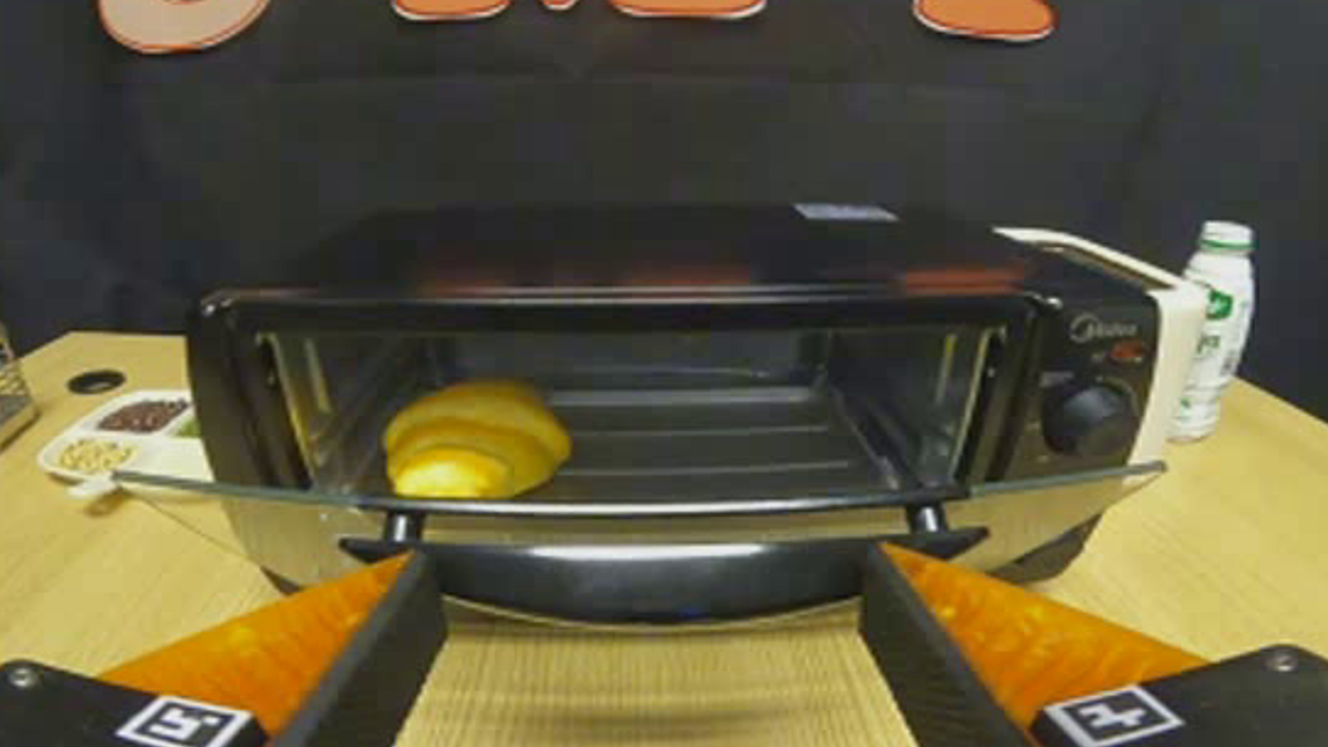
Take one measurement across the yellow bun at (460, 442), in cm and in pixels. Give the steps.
Real size ≈ 7.8 cm
Edge pixels: (383, 442), (572, 442)
Size in the image = 572 - 383 = 189 px
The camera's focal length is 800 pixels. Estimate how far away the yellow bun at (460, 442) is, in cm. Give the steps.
Depth = focal length * real size / size in the image = 800 * 7.8 / 189 = 33.0 cm
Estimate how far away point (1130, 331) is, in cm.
24.6
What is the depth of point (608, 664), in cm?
29.7
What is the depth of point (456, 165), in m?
0.870
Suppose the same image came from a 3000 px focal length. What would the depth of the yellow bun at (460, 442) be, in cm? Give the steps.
Depth = focal length * real size / size in the image = 3000 * 7.8 / 189 = 123.8 cm
